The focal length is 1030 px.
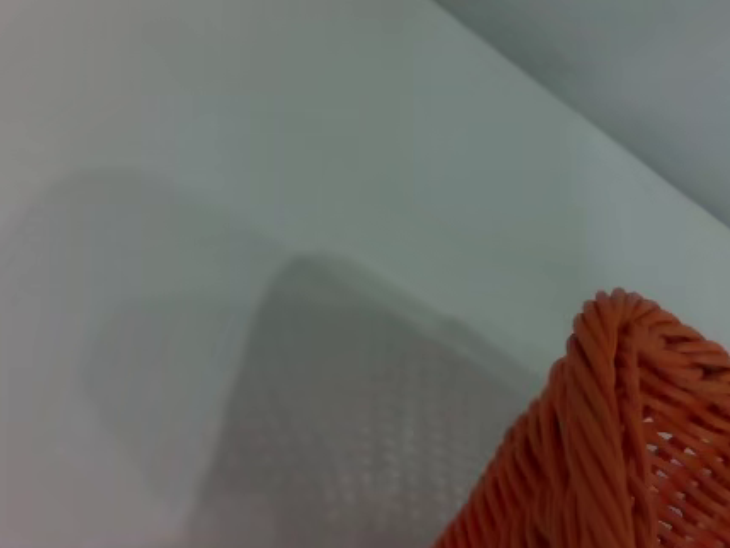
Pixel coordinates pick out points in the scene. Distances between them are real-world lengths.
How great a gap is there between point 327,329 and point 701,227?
28.0 cm

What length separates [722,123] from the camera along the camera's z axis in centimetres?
49.8

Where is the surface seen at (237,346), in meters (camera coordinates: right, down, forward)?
(-0.035, 0.020, 0.280)

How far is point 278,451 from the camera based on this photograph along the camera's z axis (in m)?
0.278

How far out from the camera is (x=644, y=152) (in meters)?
0.520

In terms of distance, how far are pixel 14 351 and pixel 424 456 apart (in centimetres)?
13.5

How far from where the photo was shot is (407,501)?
0.307 meters

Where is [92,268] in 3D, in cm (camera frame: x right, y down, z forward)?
(-6.8, -0.1, 25.7)

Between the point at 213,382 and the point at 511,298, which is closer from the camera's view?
the point at 213,382

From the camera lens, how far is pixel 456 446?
13.03 inches

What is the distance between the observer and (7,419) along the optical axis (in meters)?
0.229

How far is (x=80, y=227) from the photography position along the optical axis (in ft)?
0.850

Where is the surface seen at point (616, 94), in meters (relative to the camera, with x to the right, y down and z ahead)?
(0.117, -0.083, 0.486)

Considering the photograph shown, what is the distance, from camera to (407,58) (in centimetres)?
38.4

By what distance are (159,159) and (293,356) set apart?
0.067 metres

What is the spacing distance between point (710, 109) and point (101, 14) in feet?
1.015

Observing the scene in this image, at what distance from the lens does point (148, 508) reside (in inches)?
9.68

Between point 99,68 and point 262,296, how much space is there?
0.076 meters

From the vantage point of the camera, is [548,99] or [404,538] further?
[548,99]

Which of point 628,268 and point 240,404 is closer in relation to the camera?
point 240,404

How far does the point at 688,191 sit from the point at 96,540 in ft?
1.312
